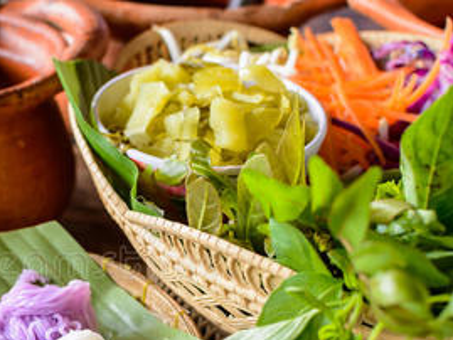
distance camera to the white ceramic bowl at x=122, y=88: 68 centimetres.
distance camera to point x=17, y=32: 73 centimetres.
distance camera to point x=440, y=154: 52 centimetres.
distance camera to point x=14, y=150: 67 centimetres.
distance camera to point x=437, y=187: 52 centimetres.
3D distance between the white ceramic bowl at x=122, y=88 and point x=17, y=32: 9 centimetres.
